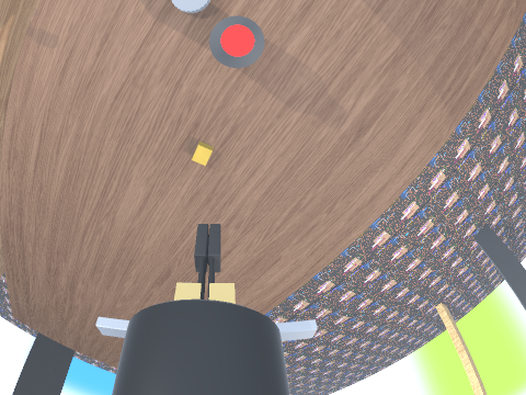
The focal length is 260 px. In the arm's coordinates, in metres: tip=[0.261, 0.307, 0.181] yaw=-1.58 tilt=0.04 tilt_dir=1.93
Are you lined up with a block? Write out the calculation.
Block: at (202, 154)
Spot straight below the gripper: (222, 126)
Offset right in the picture: about -0.032 m
Offset up in the picture: about -0.039 m
Picture right, in the arm's axes = (cos(yaw), sin(yaw)) = (cos(-1.58), sin(-1.58)) = (-0.009, -1.000)
Picture up, in the arm's axes = (-sin(yaw), cos(yaw)) = (1.000, -0.009)
Move = offset right * picture right + offset up * picture up = -0.032 * (-0.009, -1.000) + (-0.039) * (1.000, -0.009) = (-0.039, 0.032) m
New position = tip + move = (0.261, 0.307) + (-0.039, 0.032) = (0.222, 0.339) m
Distance to move = sqrt((-0.039)^2 + 0.032^2) = 0.050 m
Lined up (within 0.02 m)? 0.050 >= 0.02, so no
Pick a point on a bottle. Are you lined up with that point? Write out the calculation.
Bottle: at (237, 42)
Spot straight below the gripper: (222, 126)
Offset right in the picture: about 0.018 m
Offset up in the picture: about 0.125 m
Picture right, in the arm's axes = (cos(yaw), sin(yaw)) = (cos(-1.58), sin(-1.58)) = (-0.009, -1.000)
Picture up, in the arm's axes = (-sin(yaw), cos(yaw)) = (1.000, -0.009)
Move = offset right * picture right + offset up * picture up = 0.018 * (-0.009, -1.000) + 0.125 * (1.000, -0.009) = (0.125, -0.019) m
New position = tip + move = (0.261, 0.307) + (0.125, -0.019) = (0.386, 0.288) m
Distance to move = sqrt(0.125^2 + (-0.019)^2) = 0.126 m
Lined up (within 0.02 m)? 0.126 >= 0.02, so no
